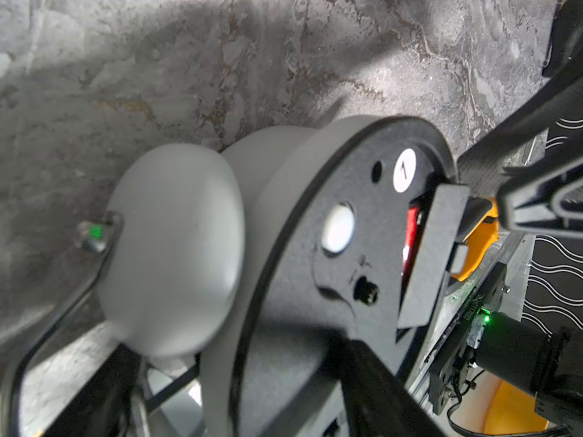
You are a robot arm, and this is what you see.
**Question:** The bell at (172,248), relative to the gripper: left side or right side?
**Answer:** Pretty sure it's left.

